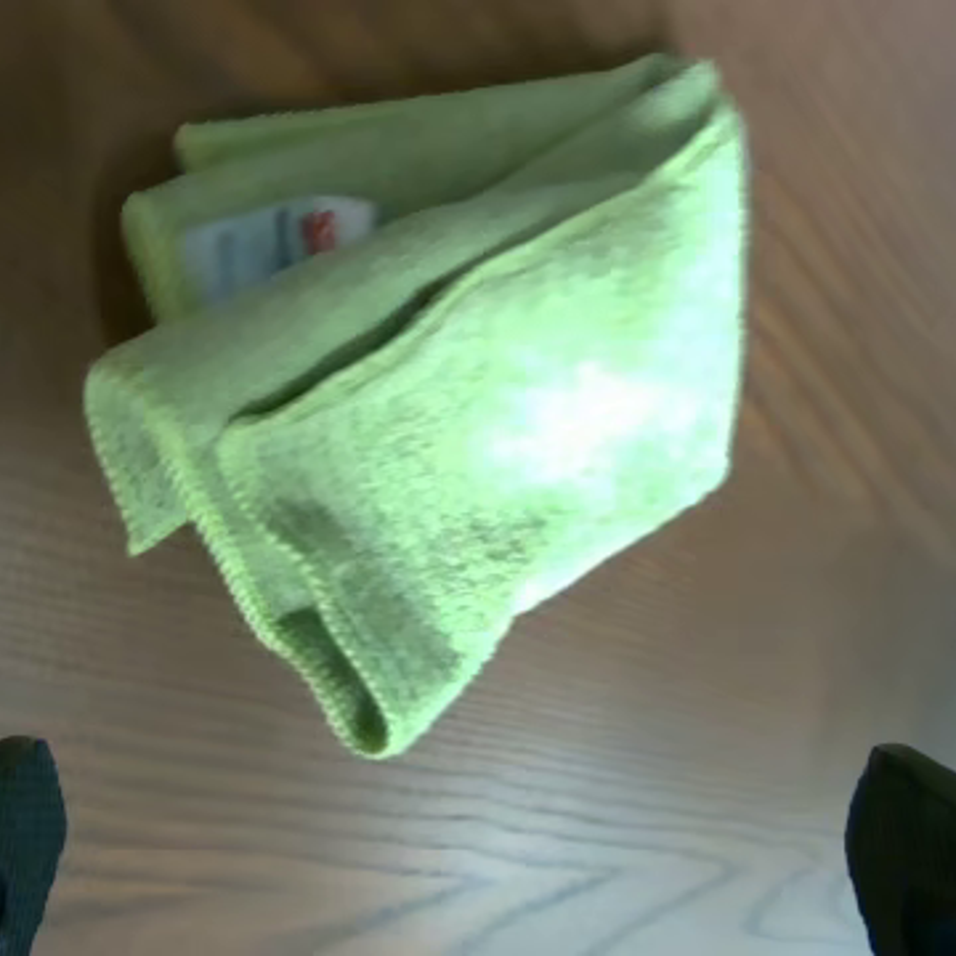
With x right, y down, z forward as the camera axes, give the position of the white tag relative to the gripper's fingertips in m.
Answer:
(-0.037, -0.077, 0.066)
